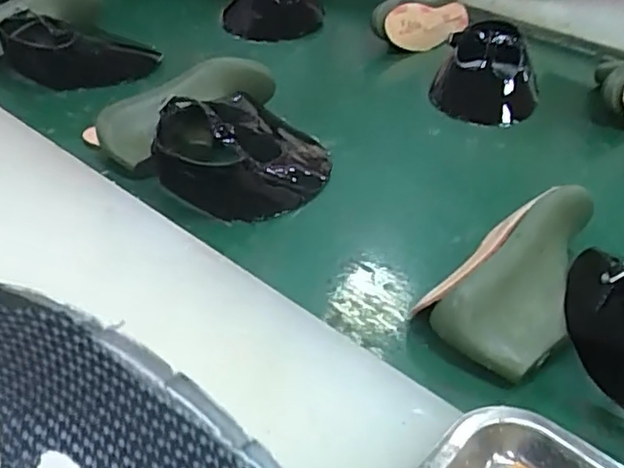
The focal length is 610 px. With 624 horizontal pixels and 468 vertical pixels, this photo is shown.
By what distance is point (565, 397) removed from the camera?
17.27 inches

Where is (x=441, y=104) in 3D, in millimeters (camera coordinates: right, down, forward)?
(179, -180, 849)

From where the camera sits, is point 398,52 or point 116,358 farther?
point 398,52

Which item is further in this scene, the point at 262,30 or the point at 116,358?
the point at 262,30

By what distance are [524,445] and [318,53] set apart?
2.445 feet

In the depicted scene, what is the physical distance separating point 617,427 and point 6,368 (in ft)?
1.294

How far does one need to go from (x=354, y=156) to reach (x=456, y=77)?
234 mm

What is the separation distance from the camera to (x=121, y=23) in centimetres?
98.9

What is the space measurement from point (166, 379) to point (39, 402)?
0.052 m

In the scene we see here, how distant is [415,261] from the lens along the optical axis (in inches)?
22.71

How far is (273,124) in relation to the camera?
0.727 m

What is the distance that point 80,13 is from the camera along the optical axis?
98.2 cm

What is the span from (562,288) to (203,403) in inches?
14.92

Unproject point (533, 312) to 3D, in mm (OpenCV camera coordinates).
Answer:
(163, 58, 450)

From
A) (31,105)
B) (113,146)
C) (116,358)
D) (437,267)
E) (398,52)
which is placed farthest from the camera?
(398,52)

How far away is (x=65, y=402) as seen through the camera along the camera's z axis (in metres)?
0.184

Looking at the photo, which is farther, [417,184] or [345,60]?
[345,60]

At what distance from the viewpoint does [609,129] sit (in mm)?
778

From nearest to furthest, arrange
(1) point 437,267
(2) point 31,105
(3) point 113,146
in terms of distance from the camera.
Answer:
(1) point 437,267, (3) point 113,146, (2) point 31,105

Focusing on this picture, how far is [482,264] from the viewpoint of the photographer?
46.6 centimetres

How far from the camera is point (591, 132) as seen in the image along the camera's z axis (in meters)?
0.773

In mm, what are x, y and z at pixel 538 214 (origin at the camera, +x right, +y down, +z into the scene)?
(185, -16, 502)
